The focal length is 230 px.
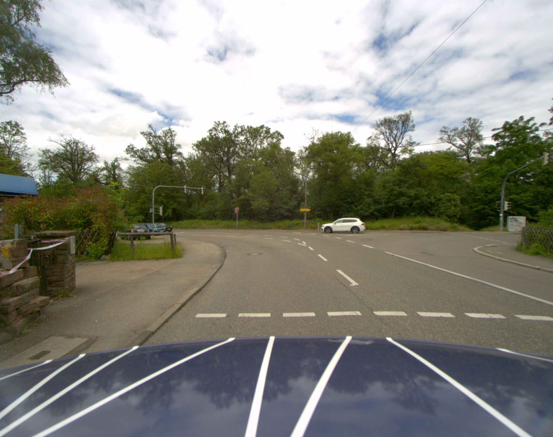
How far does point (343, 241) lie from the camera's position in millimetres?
16969

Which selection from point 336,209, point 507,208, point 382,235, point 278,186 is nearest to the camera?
point 382,235

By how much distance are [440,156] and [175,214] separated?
167ft

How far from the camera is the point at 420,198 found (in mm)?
28832

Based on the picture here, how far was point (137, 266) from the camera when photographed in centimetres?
760

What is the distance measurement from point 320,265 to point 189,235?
78.1ft

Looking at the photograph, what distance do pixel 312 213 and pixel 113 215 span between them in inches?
1146

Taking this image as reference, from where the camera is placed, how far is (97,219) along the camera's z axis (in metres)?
7.58

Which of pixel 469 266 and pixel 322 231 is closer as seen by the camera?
pixel 469 266

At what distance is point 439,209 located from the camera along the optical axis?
2800cm

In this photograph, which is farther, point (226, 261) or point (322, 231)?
point (322, 231)

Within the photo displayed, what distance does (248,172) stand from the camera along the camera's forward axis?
129ft

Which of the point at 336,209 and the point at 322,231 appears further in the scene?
the point at 336,209

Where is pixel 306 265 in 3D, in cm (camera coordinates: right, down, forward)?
(108, 168, 816)

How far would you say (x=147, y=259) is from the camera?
8.37 m

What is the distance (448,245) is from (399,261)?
8.44 meters

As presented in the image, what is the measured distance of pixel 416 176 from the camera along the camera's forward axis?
30.0 m

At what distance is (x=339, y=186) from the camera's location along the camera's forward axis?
32.7 meters

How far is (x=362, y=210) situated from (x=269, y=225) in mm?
13523

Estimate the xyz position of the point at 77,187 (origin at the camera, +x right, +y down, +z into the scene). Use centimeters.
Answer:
(-4581, -719, 5165)

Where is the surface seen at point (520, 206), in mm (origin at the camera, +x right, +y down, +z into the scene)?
(26823, -1306, 25441)

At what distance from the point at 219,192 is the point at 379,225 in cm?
4119

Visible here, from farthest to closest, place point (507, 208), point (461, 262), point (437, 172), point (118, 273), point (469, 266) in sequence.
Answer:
point (437, 172) > point (507, 208) > point (461, 262) > point (469, 266) > point (118, 273)
